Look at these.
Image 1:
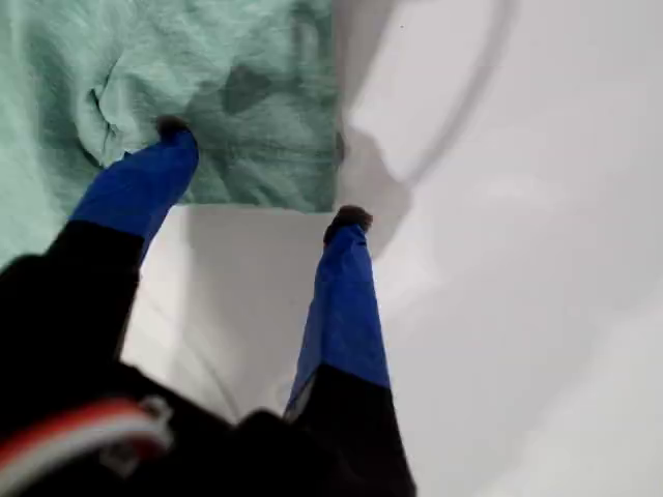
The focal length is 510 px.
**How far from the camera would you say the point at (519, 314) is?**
It's about 221 millimetres away.

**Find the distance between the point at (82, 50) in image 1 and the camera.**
I'd estimate 195 millimetres.

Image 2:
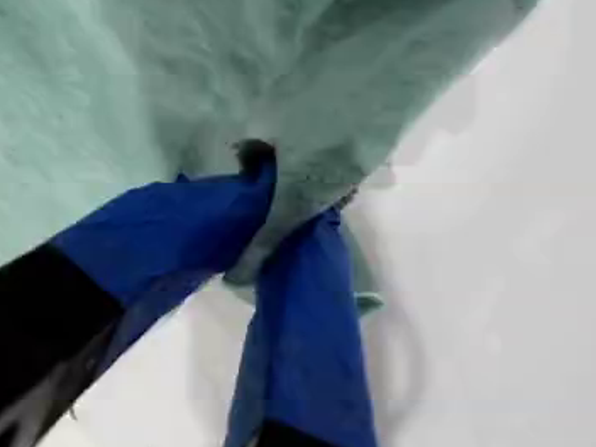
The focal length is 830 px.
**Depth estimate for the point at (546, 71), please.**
Its depth is about 222 millimetres.

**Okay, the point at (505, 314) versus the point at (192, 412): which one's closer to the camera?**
The closer one is the point at (505, 314).

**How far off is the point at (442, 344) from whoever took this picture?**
I'd say 269 millimetres.

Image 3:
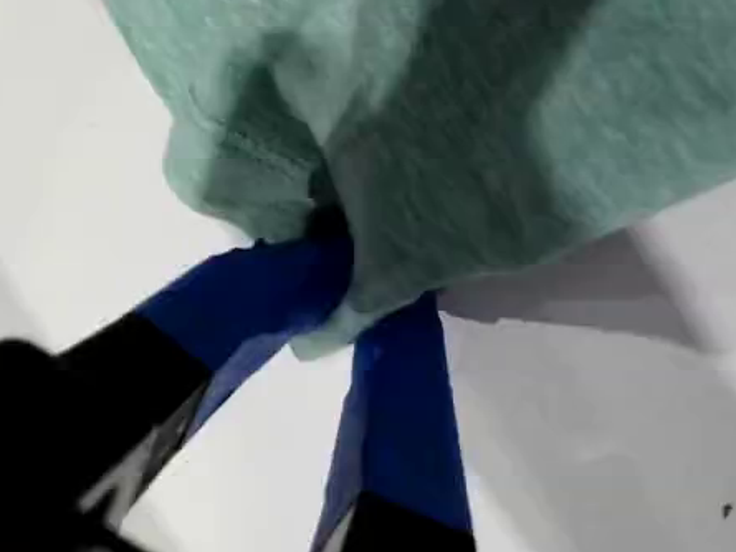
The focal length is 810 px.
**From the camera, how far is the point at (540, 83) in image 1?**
180 millimetres from the camera.

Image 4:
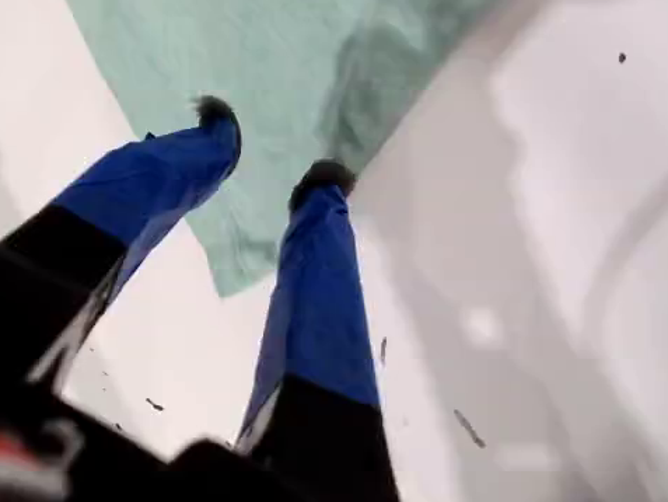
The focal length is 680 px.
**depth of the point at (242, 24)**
Close to 275 millimetres.

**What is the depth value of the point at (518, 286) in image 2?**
It's roughly 253 millimetres from the lens.

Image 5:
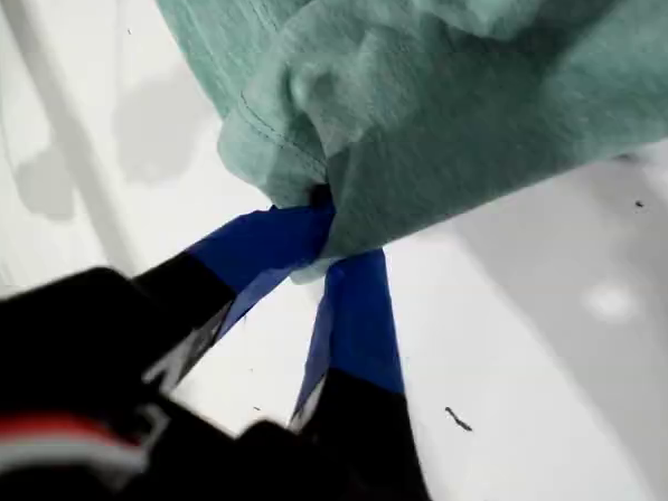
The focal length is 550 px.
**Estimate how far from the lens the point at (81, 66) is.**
Estimated at 264 millimetres.

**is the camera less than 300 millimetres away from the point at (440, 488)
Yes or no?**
Yes

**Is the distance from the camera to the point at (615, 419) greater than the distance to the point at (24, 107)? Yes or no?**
No

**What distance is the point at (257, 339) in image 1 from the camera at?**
I'd estimate 250 millimetres.

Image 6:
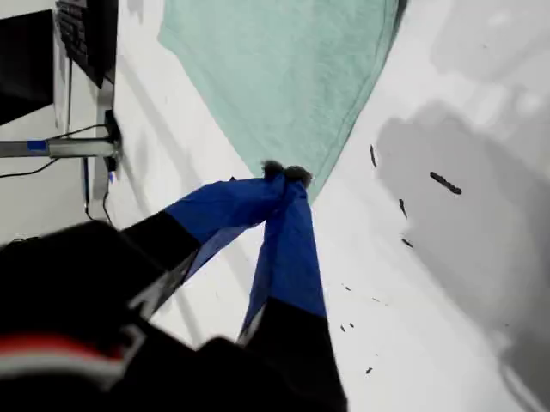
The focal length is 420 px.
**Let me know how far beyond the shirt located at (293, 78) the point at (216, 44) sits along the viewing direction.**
That's about 79 millimetres.

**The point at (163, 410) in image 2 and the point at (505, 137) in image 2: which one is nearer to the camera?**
That's the point at (505, 137) in image 2.

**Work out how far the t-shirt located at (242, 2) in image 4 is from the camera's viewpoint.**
Estimated at 273 millimetres.

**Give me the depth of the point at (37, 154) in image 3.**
The camera is 186 millimetres from the point at (37, 154) in image 3.

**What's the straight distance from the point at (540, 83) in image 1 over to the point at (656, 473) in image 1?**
200 millimetres or so.

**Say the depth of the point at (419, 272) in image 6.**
I'd say 200 millimetres.

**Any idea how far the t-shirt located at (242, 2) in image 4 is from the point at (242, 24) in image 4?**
9 millimetres

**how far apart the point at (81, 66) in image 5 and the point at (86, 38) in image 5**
The distance is about 17 millimetres.

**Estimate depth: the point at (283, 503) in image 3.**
It's roughly 194 millimetres from the lens.

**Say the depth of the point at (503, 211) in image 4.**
Around 248 millimetres.

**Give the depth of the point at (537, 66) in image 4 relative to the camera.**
It's about 232 millimetres away.

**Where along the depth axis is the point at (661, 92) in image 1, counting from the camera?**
175 millimetres.

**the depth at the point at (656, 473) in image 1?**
About 248 millimetres.

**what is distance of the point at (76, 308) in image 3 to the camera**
I'd estimate 202 millimetres.

